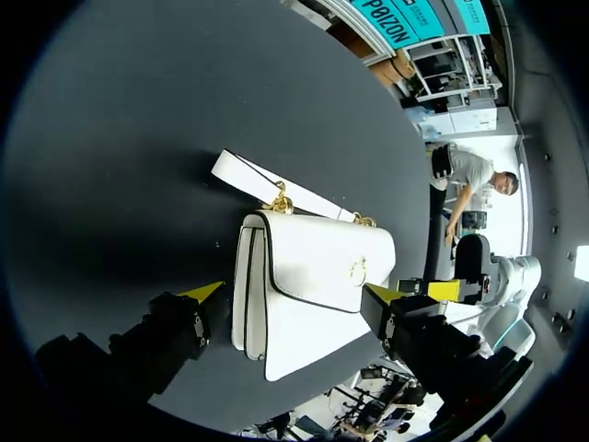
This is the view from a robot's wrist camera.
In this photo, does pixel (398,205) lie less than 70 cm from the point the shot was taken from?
Yes.
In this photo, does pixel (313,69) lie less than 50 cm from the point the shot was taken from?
Yes.
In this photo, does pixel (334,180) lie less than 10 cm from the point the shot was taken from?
No.
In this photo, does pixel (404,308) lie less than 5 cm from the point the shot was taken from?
No.
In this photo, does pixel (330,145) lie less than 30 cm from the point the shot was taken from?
Yes.
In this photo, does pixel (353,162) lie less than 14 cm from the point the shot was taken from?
No.
